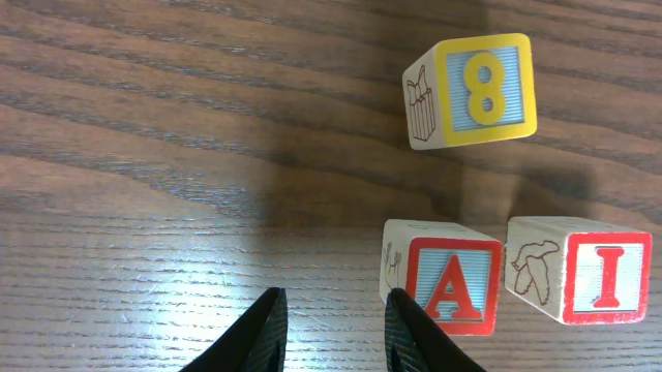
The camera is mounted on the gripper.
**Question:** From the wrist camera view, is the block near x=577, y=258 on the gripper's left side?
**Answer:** No.

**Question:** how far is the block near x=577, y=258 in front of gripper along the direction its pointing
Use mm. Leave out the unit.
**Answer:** 12

